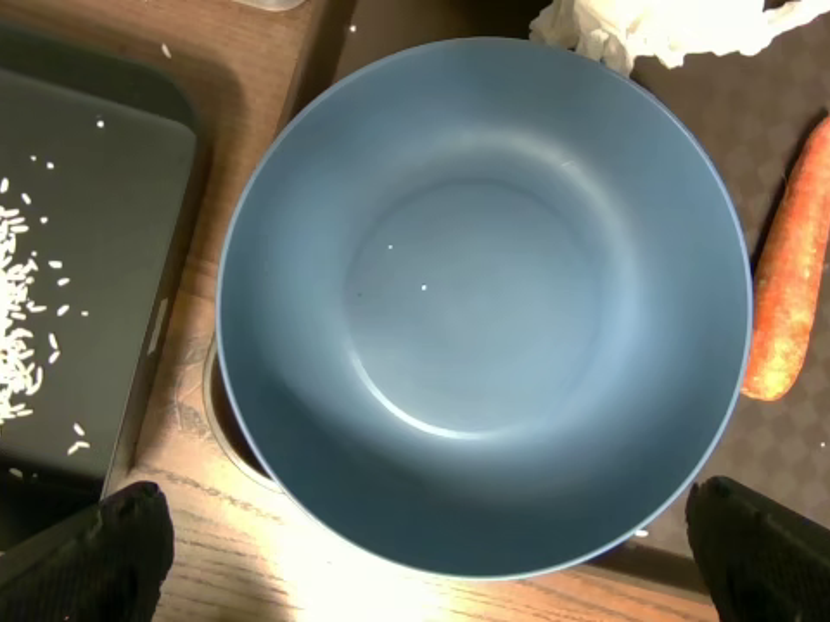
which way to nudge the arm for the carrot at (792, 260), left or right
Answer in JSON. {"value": "right"}
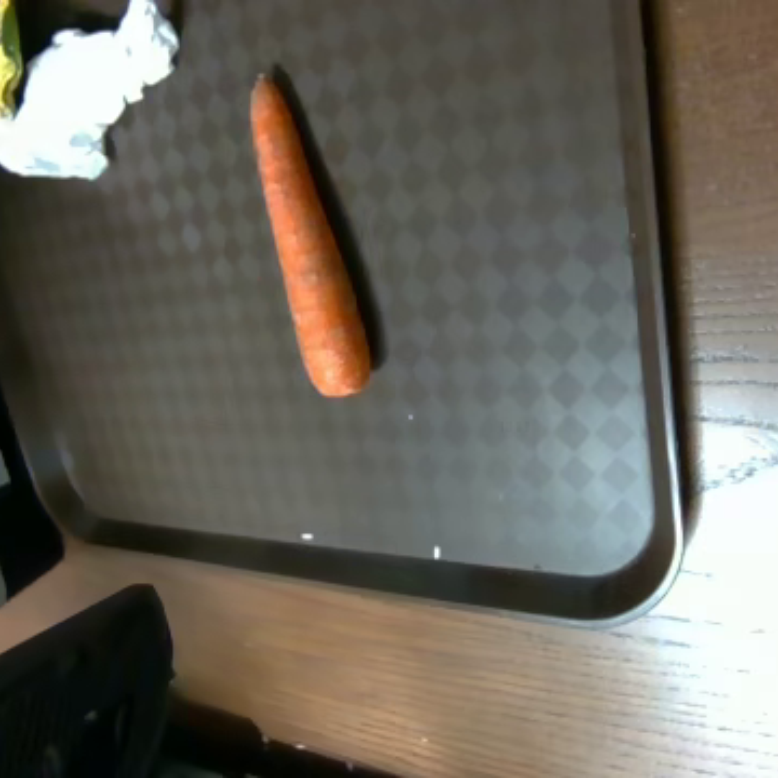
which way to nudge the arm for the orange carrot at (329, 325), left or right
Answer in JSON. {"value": "left"}
